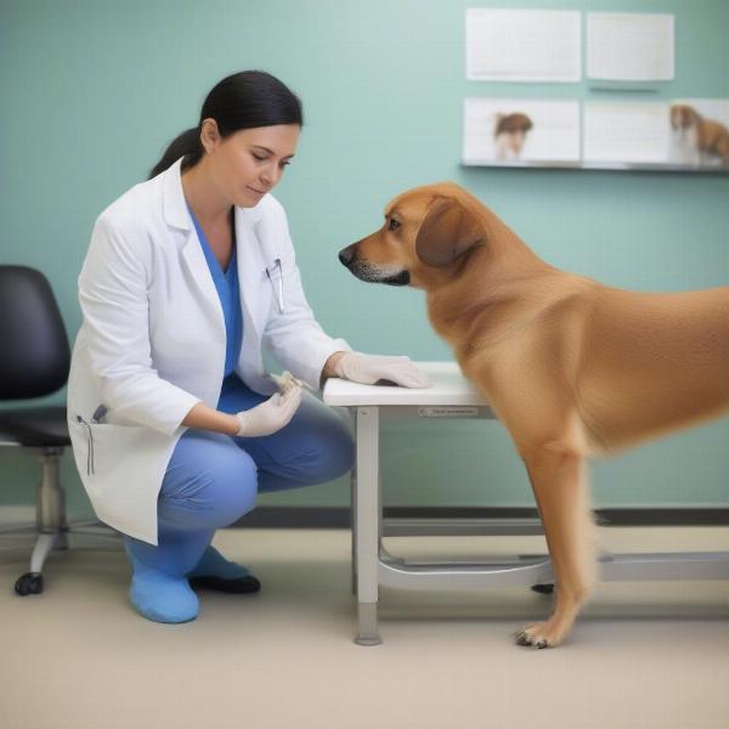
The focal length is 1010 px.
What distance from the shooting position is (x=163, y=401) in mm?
2033

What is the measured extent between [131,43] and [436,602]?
174cm

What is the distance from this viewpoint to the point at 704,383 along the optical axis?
1975 millimetres

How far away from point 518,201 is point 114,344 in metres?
1.35

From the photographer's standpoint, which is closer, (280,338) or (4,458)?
(280,338)

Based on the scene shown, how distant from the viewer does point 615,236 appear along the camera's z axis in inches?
116

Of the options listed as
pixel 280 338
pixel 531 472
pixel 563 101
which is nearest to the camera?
pixel 531 472

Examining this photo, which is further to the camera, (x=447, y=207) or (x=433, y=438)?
(x=433, y=438)

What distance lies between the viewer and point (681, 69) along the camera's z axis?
2881 mm

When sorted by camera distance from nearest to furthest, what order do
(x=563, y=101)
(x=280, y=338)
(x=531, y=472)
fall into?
(x=531, y=472) → (x=280, y=338) → (x=563, y=101)

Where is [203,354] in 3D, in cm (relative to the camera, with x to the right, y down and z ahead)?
(-34, -2, 216)

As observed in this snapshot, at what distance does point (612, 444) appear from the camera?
2031 mm

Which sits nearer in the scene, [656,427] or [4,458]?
[656,427]

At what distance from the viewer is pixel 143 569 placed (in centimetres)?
226

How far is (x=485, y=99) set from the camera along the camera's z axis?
9.36 feet

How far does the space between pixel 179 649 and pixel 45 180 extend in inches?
59.4

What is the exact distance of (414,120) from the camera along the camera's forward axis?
2.88 metres

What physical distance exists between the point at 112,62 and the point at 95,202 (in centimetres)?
39

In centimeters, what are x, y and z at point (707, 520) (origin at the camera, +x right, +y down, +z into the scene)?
(103, 47, 303)

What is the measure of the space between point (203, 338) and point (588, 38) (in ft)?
4.85

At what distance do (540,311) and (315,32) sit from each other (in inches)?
50.9

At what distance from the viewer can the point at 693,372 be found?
6.47ft

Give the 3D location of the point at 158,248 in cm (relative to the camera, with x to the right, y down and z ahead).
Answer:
(-42, -24, 208)
